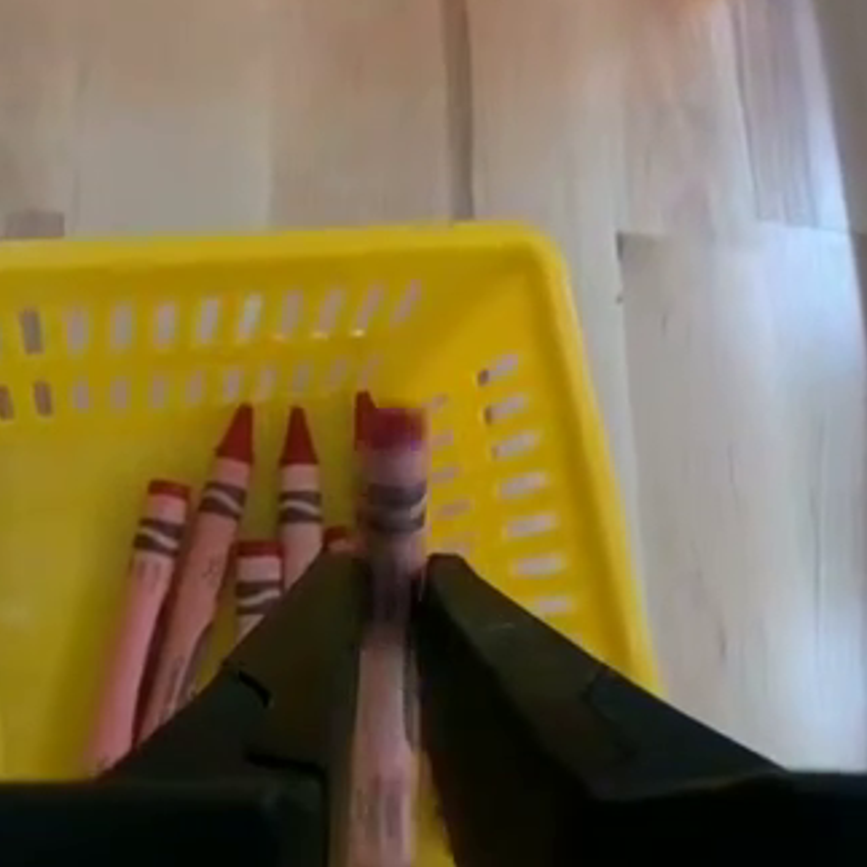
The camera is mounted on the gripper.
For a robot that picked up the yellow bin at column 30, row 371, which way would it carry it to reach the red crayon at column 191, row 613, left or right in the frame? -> Right.
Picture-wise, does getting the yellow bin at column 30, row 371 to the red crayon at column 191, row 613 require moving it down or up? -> Down.
